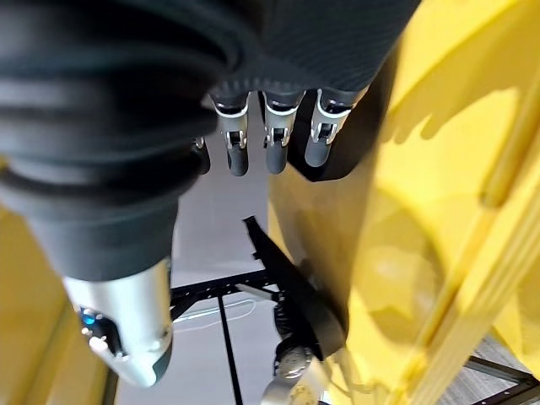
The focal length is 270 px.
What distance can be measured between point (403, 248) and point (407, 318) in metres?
0.07

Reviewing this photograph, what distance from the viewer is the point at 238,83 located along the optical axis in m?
0.08

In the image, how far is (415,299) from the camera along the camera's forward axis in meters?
0.23

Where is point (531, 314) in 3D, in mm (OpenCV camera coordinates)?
(575, 207, 548)

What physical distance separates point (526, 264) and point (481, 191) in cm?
6.6

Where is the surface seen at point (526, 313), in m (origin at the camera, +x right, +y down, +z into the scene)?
(0.574, 0.210, 0.561)

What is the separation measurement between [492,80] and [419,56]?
0.05 metres

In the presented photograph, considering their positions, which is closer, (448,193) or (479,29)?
(479,29)

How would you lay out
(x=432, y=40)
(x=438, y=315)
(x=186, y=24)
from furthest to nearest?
(x=438, y=315), (x=432, y=40), (x=186, y=24)

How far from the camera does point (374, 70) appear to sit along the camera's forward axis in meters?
0.08

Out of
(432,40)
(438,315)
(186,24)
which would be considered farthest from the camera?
(438,315)

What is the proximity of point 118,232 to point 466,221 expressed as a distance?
19.5cm

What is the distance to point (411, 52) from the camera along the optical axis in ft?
0.58

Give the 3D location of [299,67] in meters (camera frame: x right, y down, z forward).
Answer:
(0.012, -0.041, 0.075)

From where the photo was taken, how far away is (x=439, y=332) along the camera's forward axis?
21.4cm

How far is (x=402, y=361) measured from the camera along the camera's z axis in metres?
0.26

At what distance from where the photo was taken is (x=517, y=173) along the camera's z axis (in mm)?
137

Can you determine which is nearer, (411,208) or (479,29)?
(479,29)

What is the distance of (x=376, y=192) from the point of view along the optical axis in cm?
24.3

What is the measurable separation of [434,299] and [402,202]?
0.257 ft

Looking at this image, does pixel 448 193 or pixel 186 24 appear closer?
pixel 186 24

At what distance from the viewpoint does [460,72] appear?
0.494 feet

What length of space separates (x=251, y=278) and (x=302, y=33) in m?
0.84
